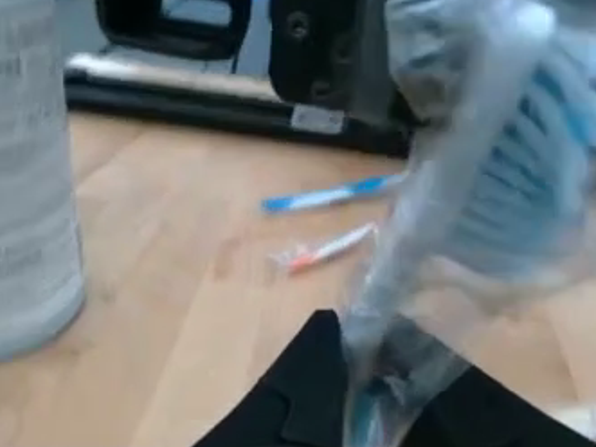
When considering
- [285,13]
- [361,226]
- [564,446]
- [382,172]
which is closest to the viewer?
[564,446]

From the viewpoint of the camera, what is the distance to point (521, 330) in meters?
0.375

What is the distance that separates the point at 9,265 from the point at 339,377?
255mm

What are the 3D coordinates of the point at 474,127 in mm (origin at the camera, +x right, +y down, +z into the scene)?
(23, -12, 75)

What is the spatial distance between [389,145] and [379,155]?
0.015 metres

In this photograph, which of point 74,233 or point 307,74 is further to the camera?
point 74,233

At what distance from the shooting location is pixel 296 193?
0.499m

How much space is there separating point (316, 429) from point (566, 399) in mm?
312

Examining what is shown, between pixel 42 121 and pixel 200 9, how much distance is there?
0.496 ft

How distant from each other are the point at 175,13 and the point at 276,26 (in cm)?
4.6

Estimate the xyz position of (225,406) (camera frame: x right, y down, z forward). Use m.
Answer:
(-0.037, 0.094, 0.301)

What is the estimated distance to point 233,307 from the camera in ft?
1.203

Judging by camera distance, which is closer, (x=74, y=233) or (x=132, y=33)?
(x=132, y=33)

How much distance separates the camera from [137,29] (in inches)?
6.07

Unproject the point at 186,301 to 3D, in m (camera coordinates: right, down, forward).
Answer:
(-0.070, 0.049, 0.368)

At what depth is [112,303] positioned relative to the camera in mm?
359

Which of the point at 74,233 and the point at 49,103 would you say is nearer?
the point at 49,103

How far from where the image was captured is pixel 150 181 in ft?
1.619

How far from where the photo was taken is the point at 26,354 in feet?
1.041

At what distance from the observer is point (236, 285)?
1.270 feet

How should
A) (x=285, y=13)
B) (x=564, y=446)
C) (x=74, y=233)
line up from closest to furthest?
(x=564, y=446) < (x=285, y=13) < (x=74, y=233)

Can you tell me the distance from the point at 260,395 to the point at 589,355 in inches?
13.72

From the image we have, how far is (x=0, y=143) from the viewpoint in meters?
0.257
